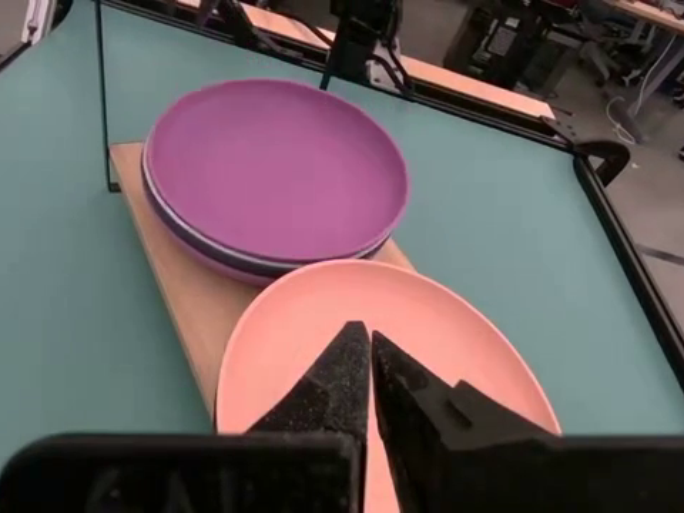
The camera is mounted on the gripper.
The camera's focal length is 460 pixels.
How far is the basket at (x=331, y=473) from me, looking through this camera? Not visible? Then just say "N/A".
N/A

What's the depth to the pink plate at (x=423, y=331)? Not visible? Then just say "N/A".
about 29.8 cm

